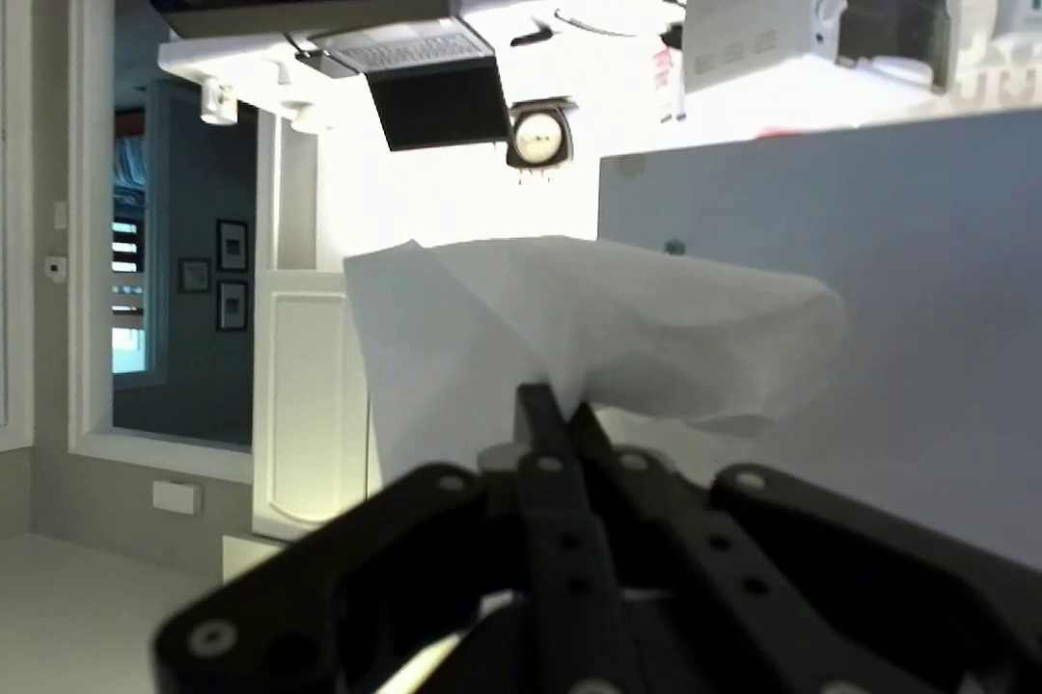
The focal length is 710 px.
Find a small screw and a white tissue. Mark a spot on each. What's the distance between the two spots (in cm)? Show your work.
Small screw: at (212, 639), depth ≈ 8.5 cm
White tissue: at (692, 340), depth ≈ 16.7 cm
Offset across the image ≈ 9.6 cm
Depth offset = 16.7 − 8.5 = 8.2 cm
Distance = √(offset across the image² + depth offset²) = √(9.6² + 8.2²) = 12.6 cm
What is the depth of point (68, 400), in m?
3.029
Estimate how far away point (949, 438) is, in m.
0.250
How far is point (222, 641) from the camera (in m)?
0.085
